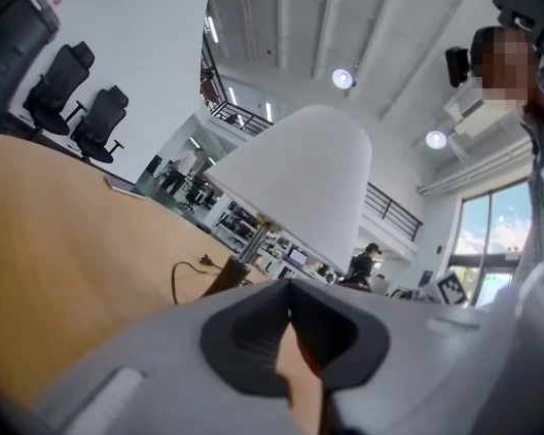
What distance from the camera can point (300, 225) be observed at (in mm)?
116

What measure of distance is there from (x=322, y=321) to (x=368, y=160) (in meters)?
0.179

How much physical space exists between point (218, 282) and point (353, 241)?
0.167 meters

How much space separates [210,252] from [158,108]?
2.555 meters

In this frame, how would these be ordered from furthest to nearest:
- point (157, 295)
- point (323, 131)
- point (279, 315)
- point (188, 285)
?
point (188, 285)
point (157, 295)
point (323, 131)
point (279, 315)

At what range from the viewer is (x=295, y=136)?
0.140 metres

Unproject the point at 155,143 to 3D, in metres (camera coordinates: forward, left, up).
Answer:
(2.116, 1.983, 1.199)

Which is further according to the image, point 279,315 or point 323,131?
point 323,131

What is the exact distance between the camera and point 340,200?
12.9 cm

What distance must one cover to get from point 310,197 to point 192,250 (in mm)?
441

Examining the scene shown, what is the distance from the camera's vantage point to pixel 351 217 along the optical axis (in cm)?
13.2

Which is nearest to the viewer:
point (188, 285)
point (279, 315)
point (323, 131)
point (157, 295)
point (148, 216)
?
point (279, 315)

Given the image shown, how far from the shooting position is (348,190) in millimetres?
131

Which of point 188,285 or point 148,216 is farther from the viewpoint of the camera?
point 148,216

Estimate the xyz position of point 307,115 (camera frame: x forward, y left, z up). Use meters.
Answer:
(0.160, -0.042, 0.123)

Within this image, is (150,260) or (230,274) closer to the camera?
(230,274)

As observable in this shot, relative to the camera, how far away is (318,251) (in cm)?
11.6

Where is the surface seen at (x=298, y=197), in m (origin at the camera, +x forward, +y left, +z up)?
(0.115, -0.020, 0.015)

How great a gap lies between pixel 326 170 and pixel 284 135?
57 mm

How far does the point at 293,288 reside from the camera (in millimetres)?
101

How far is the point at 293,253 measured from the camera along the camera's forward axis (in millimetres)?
2171

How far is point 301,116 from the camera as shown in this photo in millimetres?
161

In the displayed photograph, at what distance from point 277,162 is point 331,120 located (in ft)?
0.323
